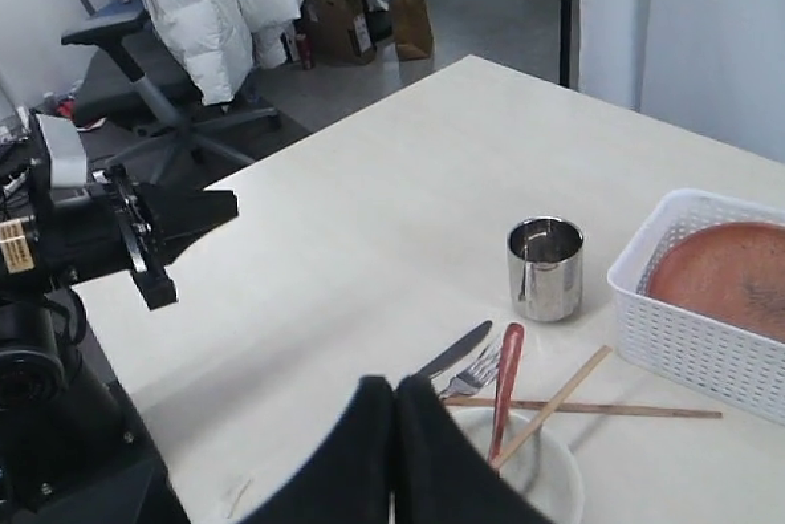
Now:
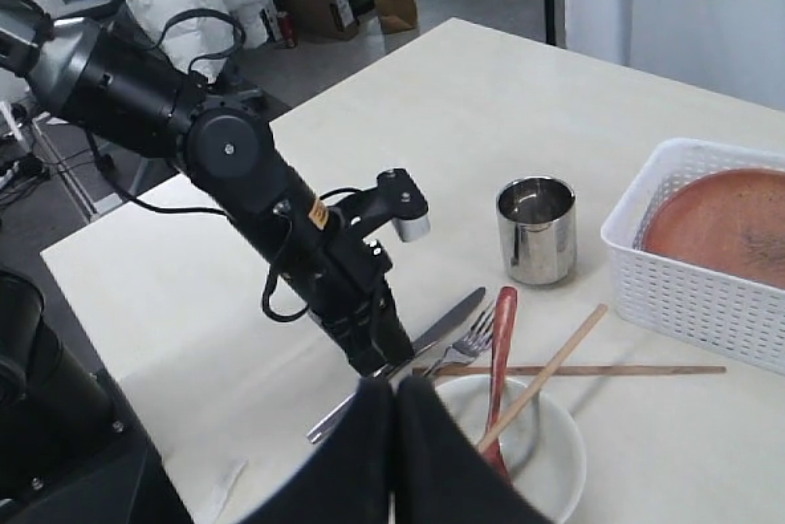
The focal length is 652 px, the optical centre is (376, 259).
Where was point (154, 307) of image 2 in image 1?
[167, 320]
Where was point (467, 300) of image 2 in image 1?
[473, 332]
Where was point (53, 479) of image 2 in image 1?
[63, 486]
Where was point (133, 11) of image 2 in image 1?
[157, 28]
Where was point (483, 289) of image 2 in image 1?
[489, 323]
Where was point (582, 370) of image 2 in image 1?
[584, 408]
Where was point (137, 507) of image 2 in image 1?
[142, 517]
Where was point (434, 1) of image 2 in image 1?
[451, 32]
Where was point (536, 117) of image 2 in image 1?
[548, 157]
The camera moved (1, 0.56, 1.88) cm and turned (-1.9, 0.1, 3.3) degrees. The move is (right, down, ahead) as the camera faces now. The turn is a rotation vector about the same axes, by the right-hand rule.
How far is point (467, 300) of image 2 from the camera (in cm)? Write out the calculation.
Match in image 1: (473, 332)
Lens distortion: small
Without the rotation = (473, 332) rotated by (1.9, -0.1, -3.3) degrees = (475, 305)
Parallax in x = 475 − 467 = 8 px, too small to triangulate
Depth by eye ≈ 60.2 cm
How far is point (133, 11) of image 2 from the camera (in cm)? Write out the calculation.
Match in image 1: (157, 28)
Lens distortion: small
Without the rotation = (157, 28) rotated by (1.9, -0.1, -3.3) degrees = (139, 16)
Parallax in x = 139 − 133 = 6 px, too small to triangulate
Depth by eye ≈ 179.8 cm
